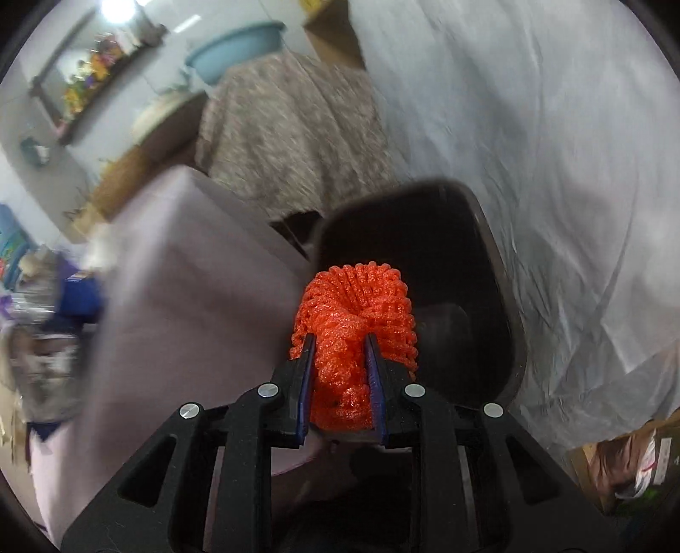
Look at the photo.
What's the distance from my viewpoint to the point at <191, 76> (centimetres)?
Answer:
56.5 centimetres
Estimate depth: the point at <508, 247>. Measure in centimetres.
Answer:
33.1 centimetres
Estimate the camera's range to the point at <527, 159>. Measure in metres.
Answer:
0.202 metres
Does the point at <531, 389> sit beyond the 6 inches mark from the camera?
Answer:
Yes
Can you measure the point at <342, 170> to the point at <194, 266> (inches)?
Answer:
27.3 inches
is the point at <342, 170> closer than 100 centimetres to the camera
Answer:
Yes
